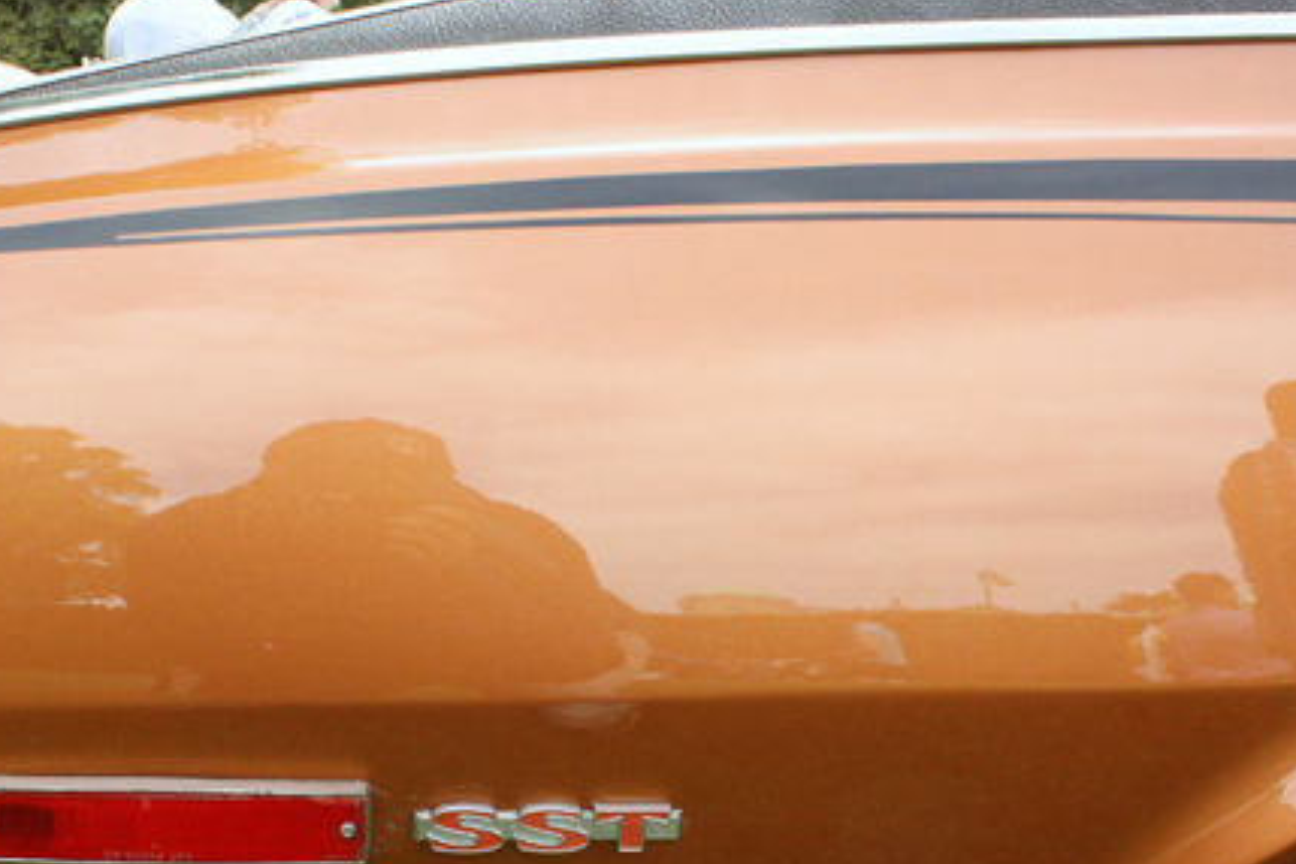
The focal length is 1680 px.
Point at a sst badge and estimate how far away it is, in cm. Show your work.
Location: (548, 826)
Edges: (412, 829), (681, 823)
Size in pixels = sqrt((681 - 412)**2 + (829 - 823)**2) = 269 px
Actual size ~ 13.6 cm
Distance from the camera = focal length * actual size / size in pixels = 1680 * 13.6 / 269 = 84.9 cm
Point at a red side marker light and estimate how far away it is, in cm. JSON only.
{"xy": [149, 823], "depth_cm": 85.3}
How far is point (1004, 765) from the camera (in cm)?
84.7
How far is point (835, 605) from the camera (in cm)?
82.8
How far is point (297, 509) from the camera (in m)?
0.833
